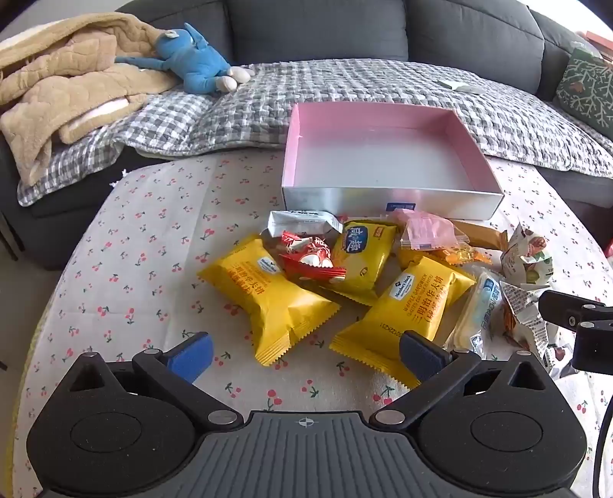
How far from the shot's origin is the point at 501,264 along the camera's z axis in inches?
10.16

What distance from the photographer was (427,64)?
681mm

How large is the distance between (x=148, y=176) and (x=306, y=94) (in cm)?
31.0

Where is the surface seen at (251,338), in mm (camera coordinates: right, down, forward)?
(-47, 62, 232)

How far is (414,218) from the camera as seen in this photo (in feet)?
0.732

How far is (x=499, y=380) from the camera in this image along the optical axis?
0.065 metres

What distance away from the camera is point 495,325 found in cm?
20.9

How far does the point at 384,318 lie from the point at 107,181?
1.857 feet

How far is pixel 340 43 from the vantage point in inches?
26.65

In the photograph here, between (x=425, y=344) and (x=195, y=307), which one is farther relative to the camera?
(x=195, y=307)

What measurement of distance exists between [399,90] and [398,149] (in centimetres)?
16.8

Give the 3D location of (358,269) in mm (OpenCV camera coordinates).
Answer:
(43, 4, 237)

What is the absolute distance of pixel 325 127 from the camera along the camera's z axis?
0.416m

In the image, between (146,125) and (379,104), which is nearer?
(379,104)

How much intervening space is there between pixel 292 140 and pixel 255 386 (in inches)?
11.90

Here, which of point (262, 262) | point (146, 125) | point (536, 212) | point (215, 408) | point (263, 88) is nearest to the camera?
point (215, 408)

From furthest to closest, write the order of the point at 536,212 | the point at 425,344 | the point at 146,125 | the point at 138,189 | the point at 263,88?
the point at 263,88 → the point at 146,125 → the point at 138,189 → the point at 536,212 → the point at 425,344

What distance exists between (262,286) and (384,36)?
0.914m

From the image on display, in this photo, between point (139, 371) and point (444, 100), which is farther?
point (444, 100)

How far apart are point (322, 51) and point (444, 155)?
0.606 meters

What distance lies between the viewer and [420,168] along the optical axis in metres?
0.353

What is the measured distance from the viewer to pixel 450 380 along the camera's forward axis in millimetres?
72

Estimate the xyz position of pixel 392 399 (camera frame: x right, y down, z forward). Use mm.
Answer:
(62, 98, 184)
